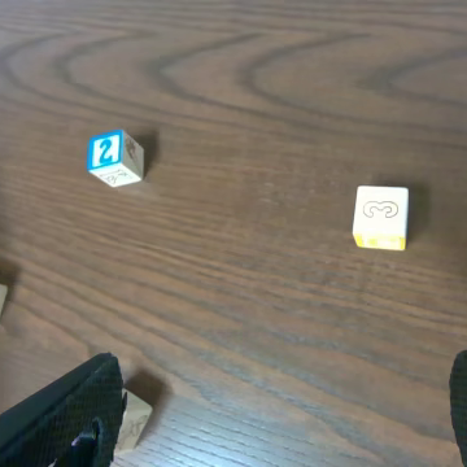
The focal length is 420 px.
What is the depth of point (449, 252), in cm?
25.5
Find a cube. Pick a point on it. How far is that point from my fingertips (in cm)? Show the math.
Where the fingertips would meet: at (279, 385), depth ~ 9.5 cm
Cube: at (380, 214), depth ~ 24.4 cm
Forward = object depth - fingertip depth = 24.4 - 9.5 = 14.9 cm
Right of the fingertips ~ 5.8 cm
Down from the fingertips ~ -4.4 cm
Distance = sqrt(forward**2 + right**2 + down**2) = sqrt(14.9**2 + 5.8**2 + (-4.4)**2) = 16.6 cm
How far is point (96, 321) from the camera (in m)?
0.306
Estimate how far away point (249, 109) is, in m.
0.330
